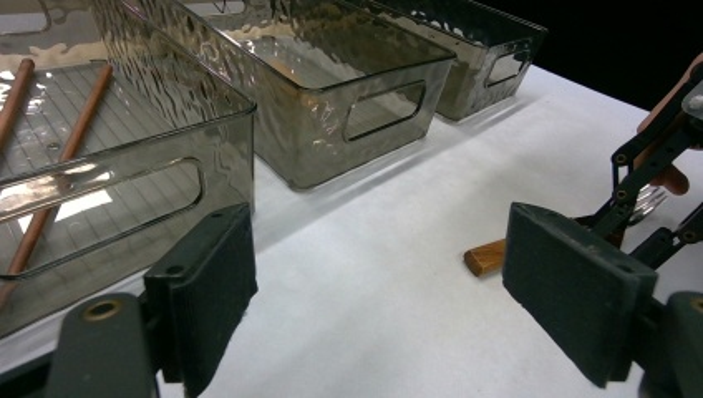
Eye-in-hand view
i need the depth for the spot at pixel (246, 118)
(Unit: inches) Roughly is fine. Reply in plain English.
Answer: The z-distance from the camera to the spot at pixel (246, 118) is 7 inches.
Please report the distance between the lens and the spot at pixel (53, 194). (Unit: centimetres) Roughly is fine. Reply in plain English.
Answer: Relative to the camera, the spot at pixel (53, 194) sits at a depth of 13 centimetres.
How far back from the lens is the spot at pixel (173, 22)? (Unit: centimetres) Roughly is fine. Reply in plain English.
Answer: The spot at pixel (173, 22) sits 29 centimetres from the camera.
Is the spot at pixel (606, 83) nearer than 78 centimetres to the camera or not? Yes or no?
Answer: yes
